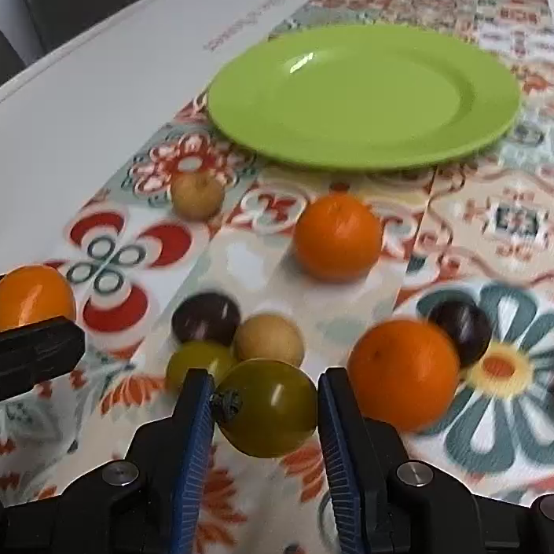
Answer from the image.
What is the camera-frame offset (left/right, up/down, forward/back) of the olive fruit at pixel (x=265, y=410) relative to the green plate at pixel (x=343, y=98)? (Unit: centimeters) Use signs: + is left and down and forward.
=> [5.5, 14.5, -22.1]
Which direction, right or left, would a robot push the orange at pixel (x=405, y=364) to get it to the olive fruit at pixel (x=265, y=410)?
=> left
Is the olive fruit at pixel (x=265, y=410) too big across to fit between gripper fingers set to 5 cm? Return a boolean.
=> false
The orange at pixel (x=405, y=364) won't move. To reach it, does the green plate at pixel (x=343, y=98) go up or down in the image?
=> down
